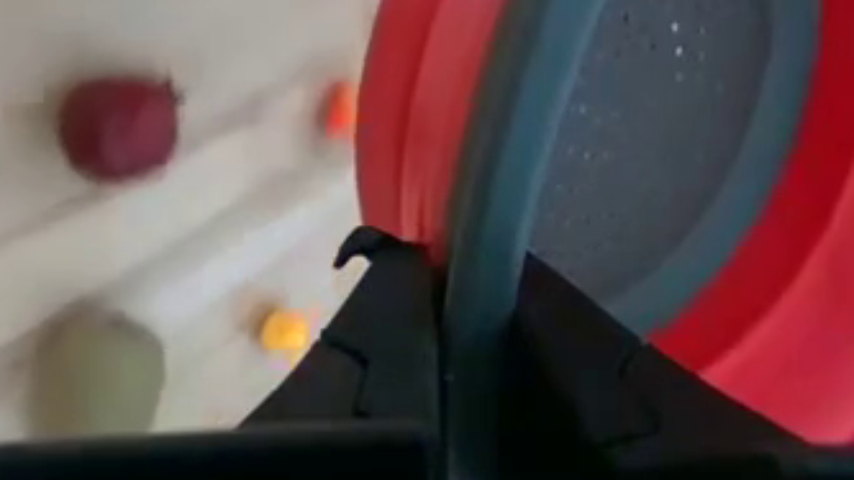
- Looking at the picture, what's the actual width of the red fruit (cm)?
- The red fruit: about 4.7 centimeters.
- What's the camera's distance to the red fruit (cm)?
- Around 32.5 centimeters.
